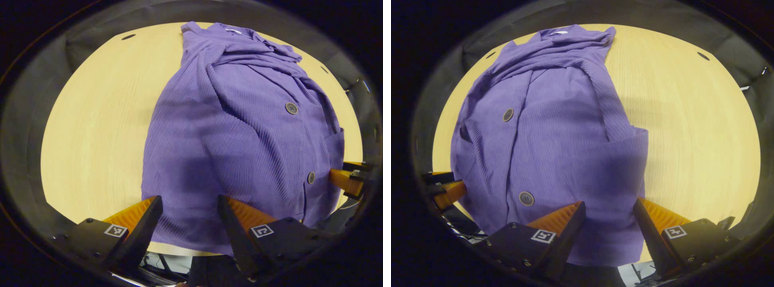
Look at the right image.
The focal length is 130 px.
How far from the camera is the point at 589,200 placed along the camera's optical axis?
119 millimetres

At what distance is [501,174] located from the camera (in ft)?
0.459

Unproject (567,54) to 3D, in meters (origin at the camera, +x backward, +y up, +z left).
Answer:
(-0.166, 0.170, 0.034)

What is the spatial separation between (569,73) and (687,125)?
0.626ft

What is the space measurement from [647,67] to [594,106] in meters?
0.143

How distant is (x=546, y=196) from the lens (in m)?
0.130

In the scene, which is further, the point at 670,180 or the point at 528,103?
the point at 528,103

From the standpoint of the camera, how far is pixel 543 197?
0.130 metres

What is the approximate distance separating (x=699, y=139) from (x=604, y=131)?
0.445ft

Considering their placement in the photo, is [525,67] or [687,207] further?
[525,67]

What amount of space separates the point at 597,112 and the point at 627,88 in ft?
0.226

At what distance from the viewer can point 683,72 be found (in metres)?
0.150

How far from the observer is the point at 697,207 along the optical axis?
3.95 inches

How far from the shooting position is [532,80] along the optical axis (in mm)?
179

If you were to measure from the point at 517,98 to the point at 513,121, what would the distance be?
0.145 feet

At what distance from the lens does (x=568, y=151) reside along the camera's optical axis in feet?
0.444

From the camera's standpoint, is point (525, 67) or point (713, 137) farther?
point (525, 67)

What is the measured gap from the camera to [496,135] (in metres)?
0.159

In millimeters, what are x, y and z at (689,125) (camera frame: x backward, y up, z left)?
(-130, 30, -146)

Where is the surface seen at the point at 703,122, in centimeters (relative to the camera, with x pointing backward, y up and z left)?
(-12.5, 3.9, -17.7)

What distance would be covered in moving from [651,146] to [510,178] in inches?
7.12
